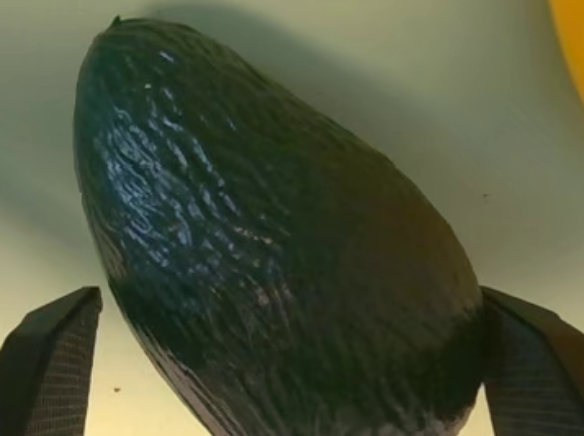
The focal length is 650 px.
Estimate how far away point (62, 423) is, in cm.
10.0
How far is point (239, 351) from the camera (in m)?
0.103
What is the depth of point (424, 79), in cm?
13.3
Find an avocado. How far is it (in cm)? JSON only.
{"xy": [292, 283], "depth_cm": 10.0}
